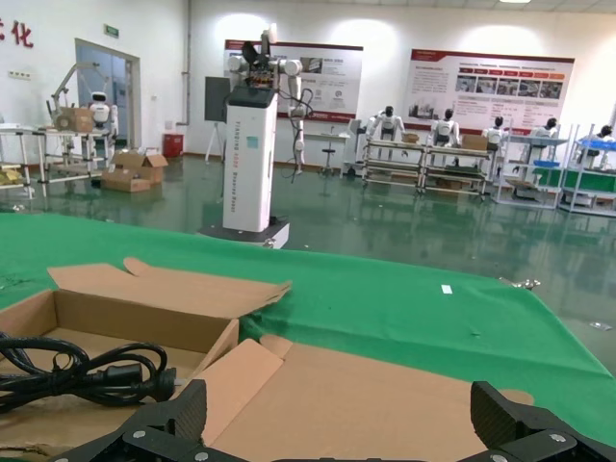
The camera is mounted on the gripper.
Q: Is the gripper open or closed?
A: The gripper is open, with its two fingers spread well apart.
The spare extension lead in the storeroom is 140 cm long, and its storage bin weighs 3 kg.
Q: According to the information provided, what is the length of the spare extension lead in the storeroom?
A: The spare extension lead is stated to be 140 cm long.
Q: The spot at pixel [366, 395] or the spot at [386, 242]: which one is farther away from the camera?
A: the spot at [386, 242]
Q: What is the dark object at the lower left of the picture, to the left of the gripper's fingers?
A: It is a bundled black cable.
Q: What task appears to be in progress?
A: The task appears to involve packing a coiled cable into a box or unpacking it.
